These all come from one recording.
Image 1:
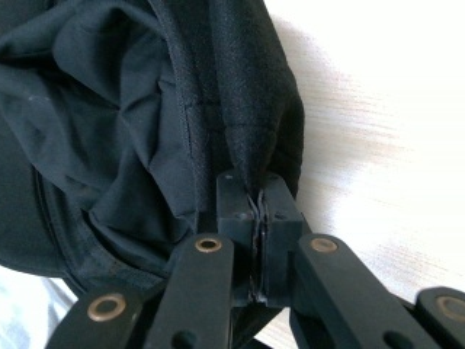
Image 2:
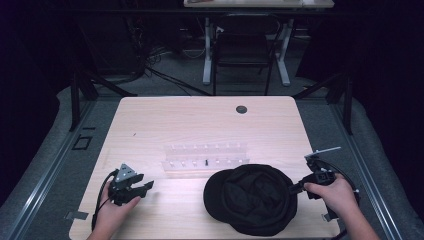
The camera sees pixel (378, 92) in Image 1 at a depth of 15.8 cm.
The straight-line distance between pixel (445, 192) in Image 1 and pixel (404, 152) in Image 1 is 2.6 cm.
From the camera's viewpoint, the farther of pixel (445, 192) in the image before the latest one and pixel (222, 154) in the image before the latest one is pixel (445, 192) in the image before the latest one.
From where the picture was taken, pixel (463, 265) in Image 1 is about 15.2 cm away.
